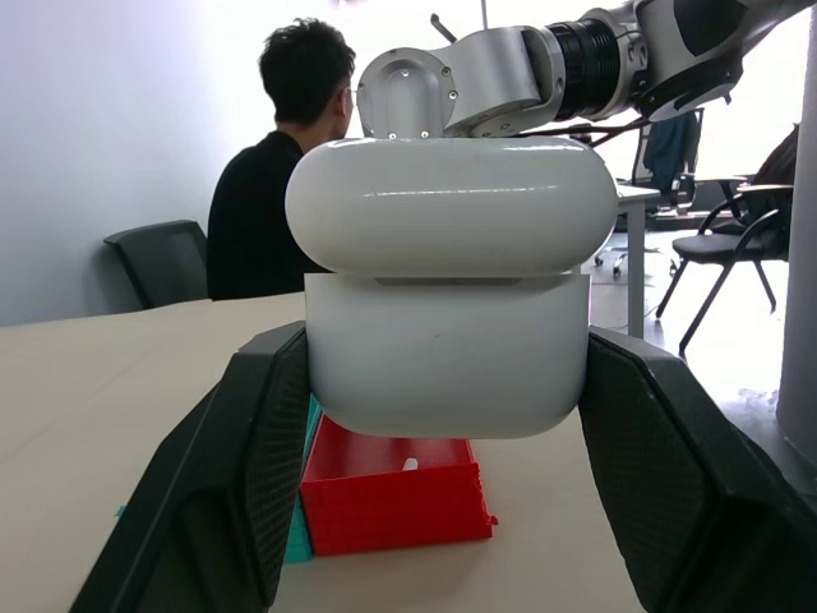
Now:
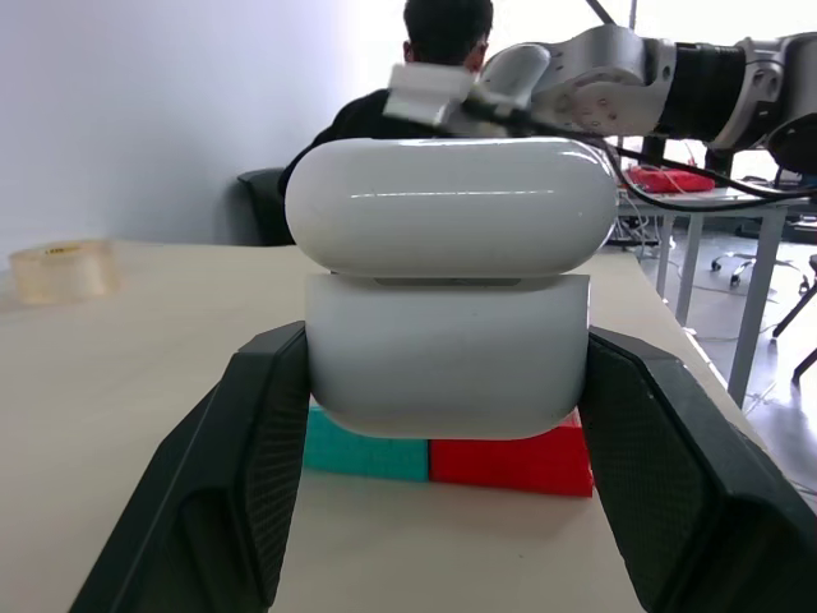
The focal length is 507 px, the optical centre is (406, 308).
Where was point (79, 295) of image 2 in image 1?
out of view
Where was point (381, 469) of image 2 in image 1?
hidden
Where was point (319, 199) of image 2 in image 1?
moved
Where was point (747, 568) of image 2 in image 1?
on the gripper
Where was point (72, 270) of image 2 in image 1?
out of view
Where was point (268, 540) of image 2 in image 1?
on the gripper
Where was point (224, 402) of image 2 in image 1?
on the gripper
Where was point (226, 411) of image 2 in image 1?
on the gripper
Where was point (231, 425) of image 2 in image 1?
on the gripper
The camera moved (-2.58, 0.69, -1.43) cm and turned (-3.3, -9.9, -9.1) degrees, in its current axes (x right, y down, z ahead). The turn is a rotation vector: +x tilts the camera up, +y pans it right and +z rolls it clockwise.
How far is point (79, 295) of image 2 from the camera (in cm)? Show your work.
Match in image 1: out of view, so can't triangulate
Depth by eye: about 57.2 cm
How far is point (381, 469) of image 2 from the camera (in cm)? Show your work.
Match in image 1: hidden, so can't triangulate
Depth by eye: about 25.3 cm
